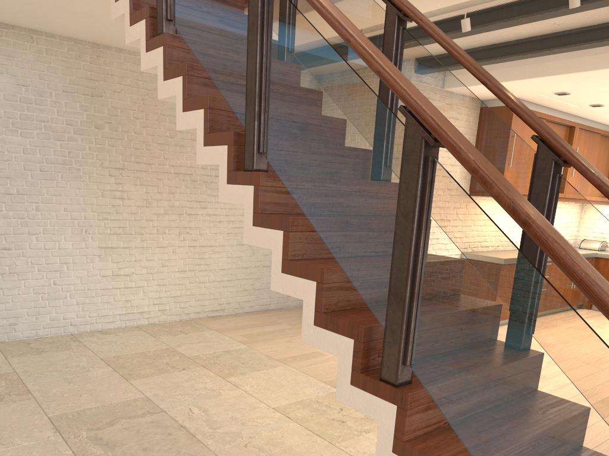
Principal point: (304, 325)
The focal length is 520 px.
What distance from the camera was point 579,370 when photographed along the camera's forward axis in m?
1.44

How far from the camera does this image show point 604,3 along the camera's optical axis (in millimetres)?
3375

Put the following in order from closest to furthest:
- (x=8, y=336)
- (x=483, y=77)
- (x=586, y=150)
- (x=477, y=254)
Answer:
(x=477, y=254), (x=483, y=77), (x=8, y=336), (x=586, y=150)

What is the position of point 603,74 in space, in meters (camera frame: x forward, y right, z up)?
(4.83, 2.78, 2.33)

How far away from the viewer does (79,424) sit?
3481 millimetres

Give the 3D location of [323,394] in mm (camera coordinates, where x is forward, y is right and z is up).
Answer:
(4236, 153, -573)

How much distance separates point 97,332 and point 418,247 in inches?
181

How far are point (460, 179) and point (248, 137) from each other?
1.09 m

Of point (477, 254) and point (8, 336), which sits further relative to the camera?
point (8, 336)

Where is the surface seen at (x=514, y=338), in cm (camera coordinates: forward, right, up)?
(157, 64, -4)

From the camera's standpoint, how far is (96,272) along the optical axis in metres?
5.49

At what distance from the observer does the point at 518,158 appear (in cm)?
242

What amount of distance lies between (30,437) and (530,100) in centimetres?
633

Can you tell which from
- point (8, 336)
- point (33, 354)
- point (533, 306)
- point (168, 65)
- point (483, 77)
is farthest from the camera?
point (8, 336)

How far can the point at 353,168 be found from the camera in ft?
6.61

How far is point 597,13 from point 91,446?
15.7 ft

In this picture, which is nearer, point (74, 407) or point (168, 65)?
point (168, 65)

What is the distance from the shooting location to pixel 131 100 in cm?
531

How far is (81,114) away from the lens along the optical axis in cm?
505

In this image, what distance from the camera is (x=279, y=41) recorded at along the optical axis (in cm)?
228

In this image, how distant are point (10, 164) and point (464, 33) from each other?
4128 millimetres

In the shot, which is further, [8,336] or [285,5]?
[8,336]

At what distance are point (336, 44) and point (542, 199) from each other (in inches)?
68.5
